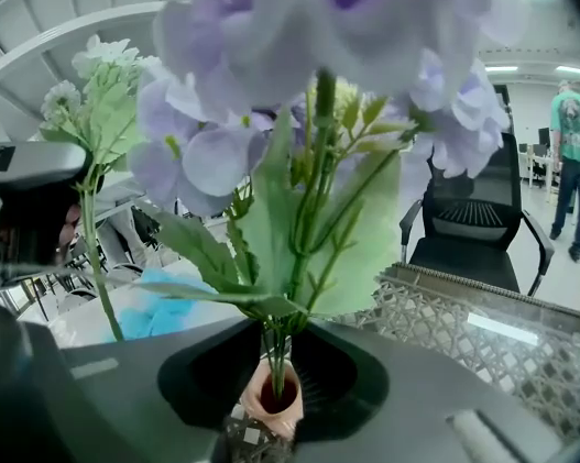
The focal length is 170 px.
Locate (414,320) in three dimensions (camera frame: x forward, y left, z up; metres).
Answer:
(0.233, -0.218, -0.151)

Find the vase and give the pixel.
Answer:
(274, 403)

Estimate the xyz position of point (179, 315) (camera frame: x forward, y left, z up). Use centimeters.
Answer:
(35.7, 28.9, -22.1)

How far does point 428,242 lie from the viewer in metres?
0.73

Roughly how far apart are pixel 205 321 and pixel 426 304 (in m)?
0.49

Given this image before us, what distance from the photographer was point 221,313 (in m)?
0.38

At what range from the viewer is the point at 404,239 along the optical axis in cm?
56.2

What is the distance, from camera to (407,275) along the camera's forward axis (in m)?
0.33

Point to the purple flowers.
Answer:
(331,105)

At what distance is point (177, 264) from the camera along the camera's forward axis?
720 mm

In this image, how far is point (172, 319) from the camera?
32.4 centimetres

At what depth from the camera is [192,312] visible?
38.2cm

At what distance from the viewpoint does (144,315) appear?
331 millimetres
